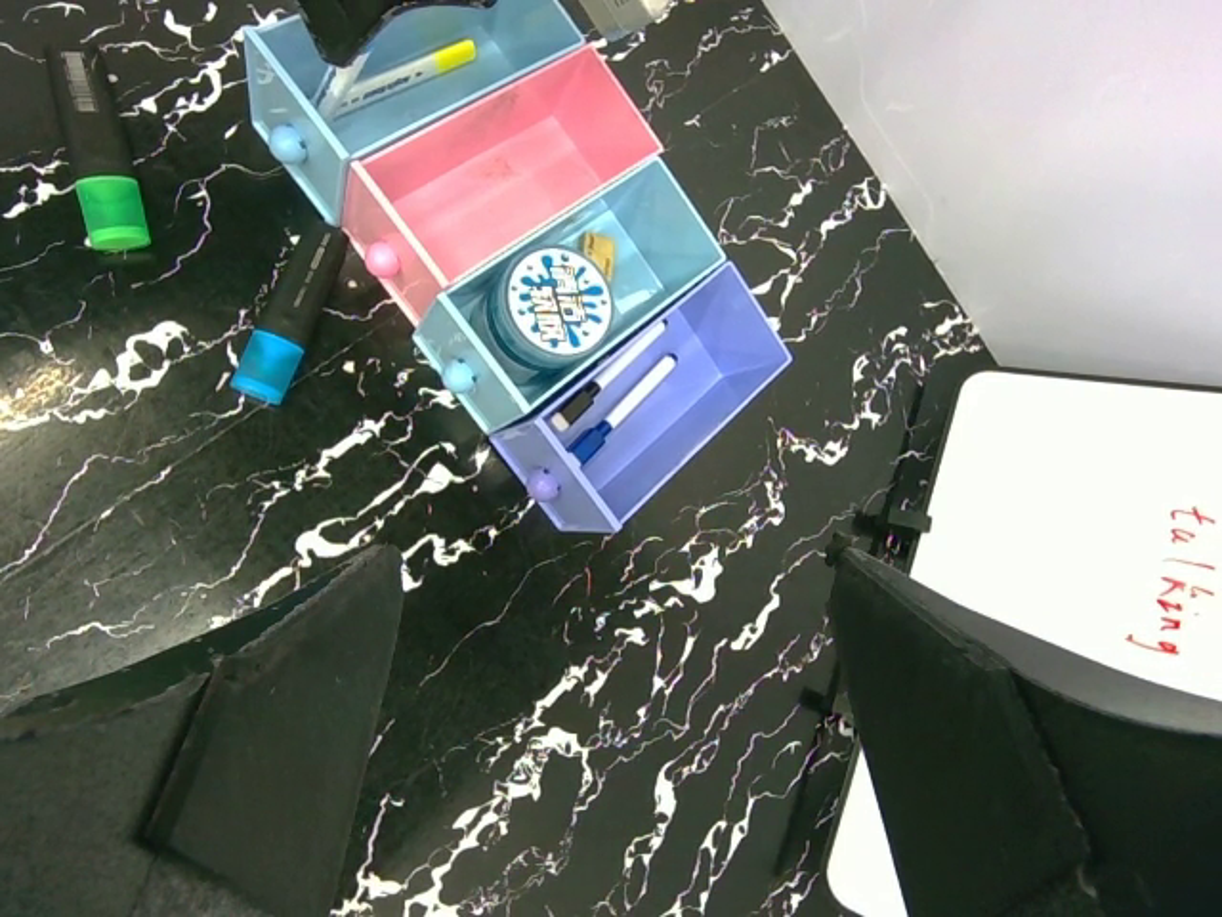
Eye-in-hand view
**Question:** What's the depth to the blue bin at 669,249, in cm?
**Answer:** 48.3 centimetres

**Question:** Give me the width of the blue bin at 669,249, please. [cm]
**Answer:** 7.2 centimetres

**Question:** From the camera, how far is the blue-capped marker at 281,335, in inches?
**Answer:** 15.4 inches

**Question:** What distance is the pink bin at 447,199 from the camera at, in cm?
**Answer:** 45.3 centimetres

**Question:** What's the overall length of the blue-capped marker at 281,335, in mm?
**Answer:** 104 millimetres

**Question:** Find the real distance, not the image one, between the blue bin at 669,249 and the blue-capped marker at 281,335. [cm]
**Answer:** 24.0 centimetres

